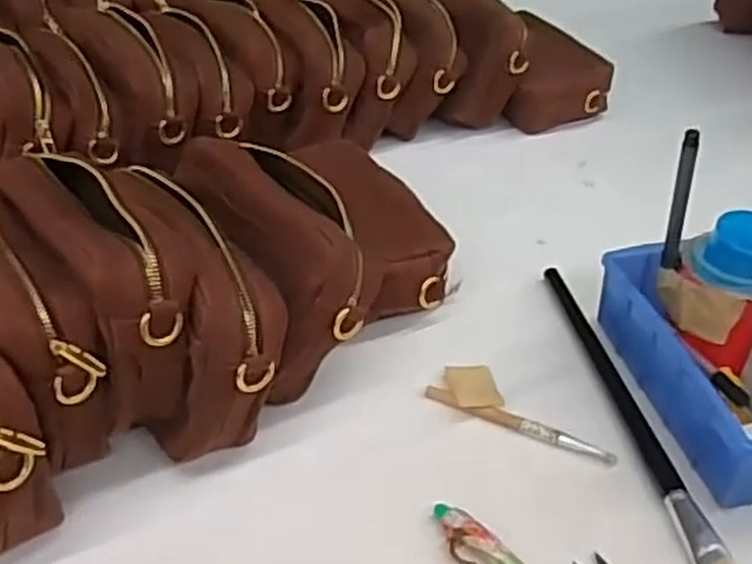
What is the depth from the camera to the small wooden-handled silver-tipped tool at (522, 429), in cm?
52.6
